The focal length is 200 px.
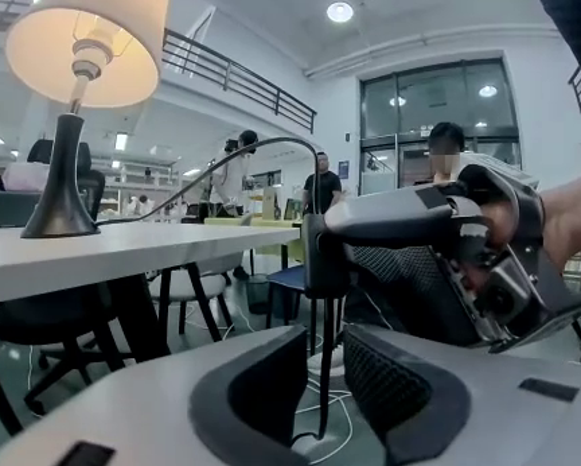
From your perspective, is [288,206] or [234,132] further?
[234,132]

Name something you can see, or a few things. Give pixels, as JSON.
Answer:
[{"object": "hall", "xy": [319, 175]}, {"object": "lamp", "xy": [84, 31]}, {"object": "inline switch", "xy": [324, 256]}]

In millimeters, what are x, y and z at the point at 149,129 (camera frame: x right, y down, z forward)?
(-2714, -1882, 3318)

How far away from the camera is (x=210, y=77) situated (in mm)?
3011

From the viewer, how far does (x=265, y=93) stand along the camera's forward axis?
3.87 metres

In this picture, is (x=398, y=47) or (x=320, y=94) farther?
(x=320, y=94)

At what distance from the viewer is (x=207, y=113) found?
2.93 meters

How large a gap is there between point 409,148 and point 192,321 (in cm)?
472.4

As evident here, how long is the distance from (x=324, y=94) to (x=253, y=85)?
2.13 meters

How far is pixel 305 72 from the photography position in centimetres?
461.2

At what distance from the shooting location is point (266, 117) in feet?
12.11

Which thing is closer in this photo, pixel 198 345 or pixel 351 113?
pixel 198 345

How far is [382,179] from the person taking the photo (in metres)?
4.24

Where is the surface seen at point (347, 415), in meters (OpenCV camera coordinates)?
(0.200, 0.749, 0.648)

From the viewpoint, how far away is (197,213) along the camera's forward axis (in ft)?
10.30

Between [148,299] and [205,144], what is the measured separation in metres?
4.82

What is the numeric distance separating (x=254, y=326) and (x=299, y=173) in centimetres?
453.5

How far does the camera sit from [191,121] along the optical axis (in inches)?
124.58
